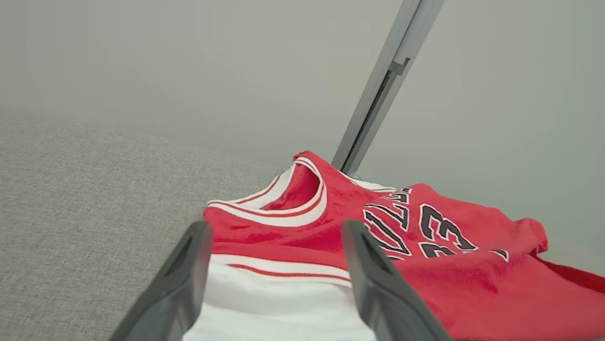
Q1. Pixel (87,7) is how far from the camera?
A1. approximately 0.560 m

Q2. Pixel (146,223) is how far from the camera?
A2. approximately 0.230 m

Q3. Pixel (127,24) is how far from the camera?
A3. approximately 0.581 m

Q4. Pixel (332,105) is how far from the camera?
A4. approximately 0.698 m

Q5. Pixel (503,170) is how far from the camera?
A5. approximately 0.811 m

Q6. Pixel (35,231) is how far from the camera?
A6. approximately 0.194 m

